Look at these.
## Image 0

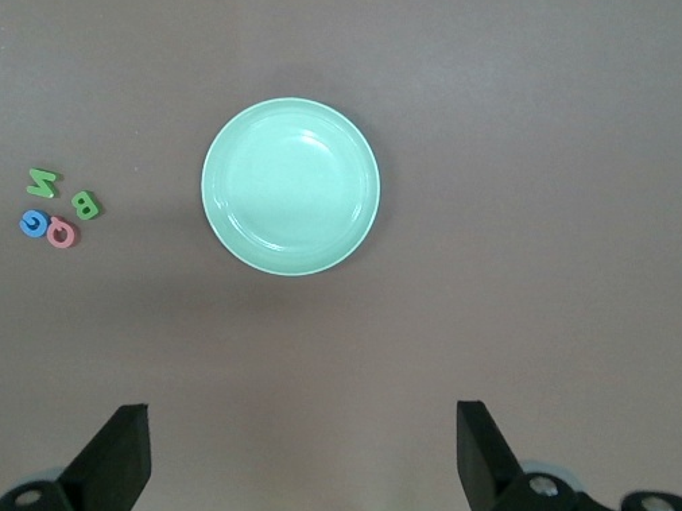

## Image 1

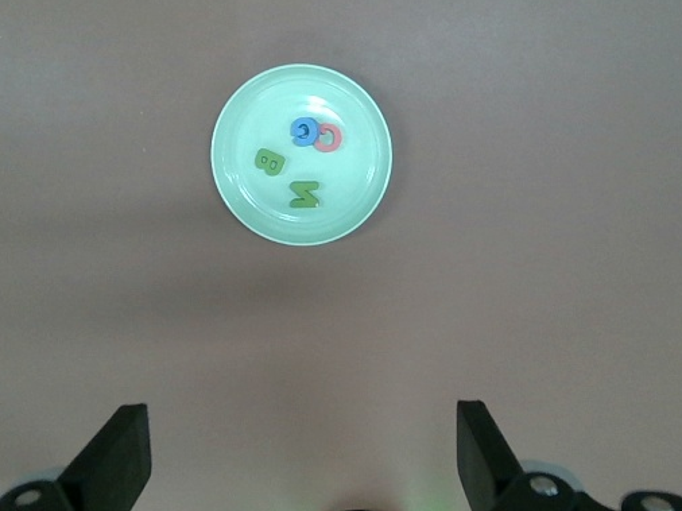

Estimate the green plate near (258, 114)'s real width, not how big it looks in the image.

19.9 cm

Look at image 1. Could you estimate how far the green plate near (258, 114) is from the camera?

58.2 cm

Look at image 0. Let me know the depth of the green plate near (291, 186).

60.1 cm

